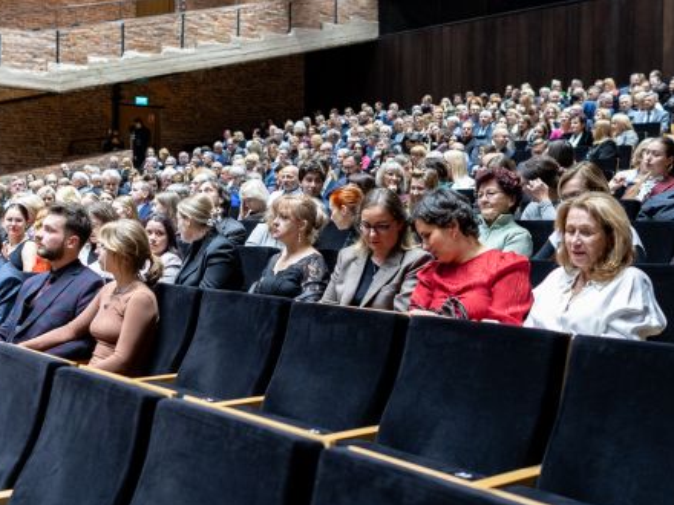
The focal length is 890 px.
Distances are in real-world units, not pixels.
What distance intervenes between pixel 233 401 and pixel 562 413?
0.77 metres

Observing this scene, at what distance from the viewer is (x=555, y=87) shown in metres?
8.28

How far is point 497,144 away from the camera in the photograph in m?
5.98

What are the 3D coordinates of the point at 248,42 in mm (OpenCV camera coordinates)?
(-1112, -2645, 11175)

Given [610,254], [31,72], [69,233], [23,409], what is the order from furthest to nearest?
[31,72] → [69,233] → [610,254] → [23,409]

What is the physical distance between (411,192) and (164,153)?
5.95m

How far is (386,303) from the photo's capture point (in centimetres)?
231

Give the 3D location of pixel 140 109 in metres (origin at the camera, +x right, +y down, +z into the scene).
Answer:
(-2.62, -1.91, 11.75)

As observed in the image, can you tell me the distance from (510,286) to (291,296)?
751mm

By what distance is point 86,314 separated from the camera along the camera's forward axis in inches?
90.6

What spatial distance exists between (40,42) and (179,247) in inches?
275

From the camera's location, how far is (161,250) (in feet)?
10.4

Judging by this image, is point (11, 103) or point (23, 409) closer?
point (23, 409)

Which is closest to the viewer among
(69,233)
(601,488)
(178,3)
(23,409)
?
(601,488)

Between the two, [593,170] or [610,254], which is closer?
[610,254]

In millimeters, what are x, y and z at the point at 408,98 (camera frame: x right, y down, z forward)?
(908, -1983, 11576)

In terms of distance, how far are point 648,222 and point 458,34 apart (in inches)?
347

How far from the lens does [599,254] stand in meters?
1.82

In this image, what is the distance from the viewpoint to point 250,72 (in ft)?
41.9

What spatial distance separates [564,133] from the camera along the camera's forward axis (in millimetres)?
6115

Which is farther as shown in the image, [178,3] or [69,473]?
[178,3]

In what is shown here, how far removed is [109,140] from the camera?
11.0 m

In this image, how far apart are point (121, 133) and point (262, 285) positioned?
30.9 feet
